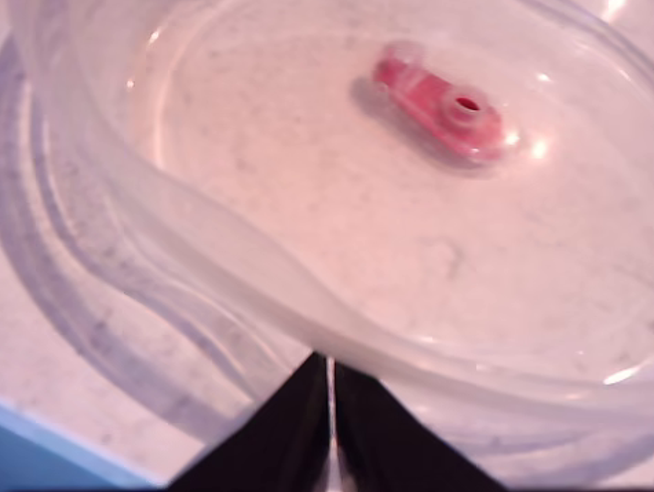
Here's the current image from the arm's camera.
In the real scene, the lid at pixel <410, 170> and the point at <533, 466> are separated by 107 millimeters, point to point.
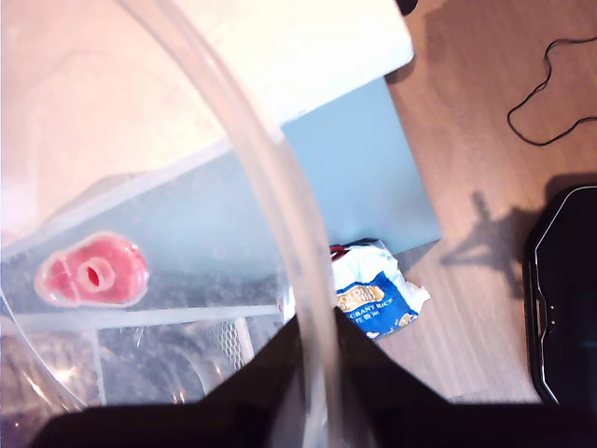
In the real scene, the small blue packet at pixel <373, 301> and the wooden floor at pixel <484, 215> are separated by 344 millimeters, point to point.
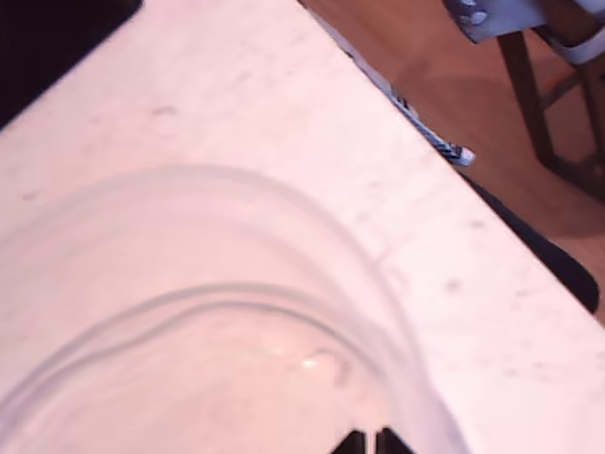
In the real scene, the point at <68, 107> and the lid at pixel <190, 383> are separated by 256 millimeters, point to point.
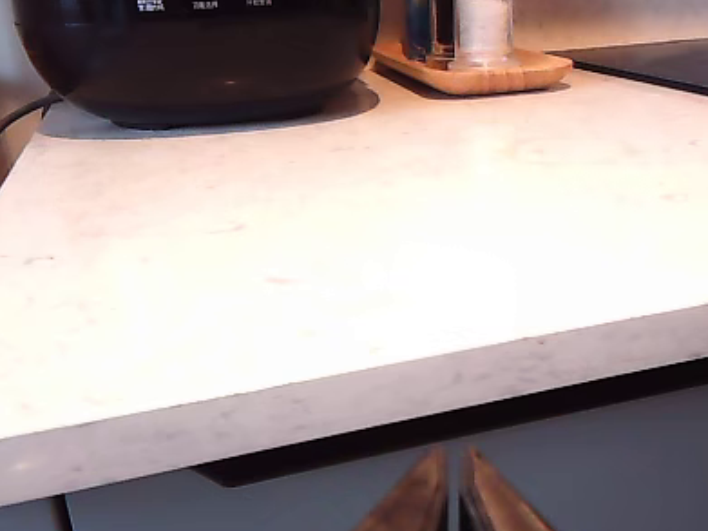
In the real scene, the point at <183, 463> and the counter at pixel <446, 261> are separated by 121 millimeters, point to point.
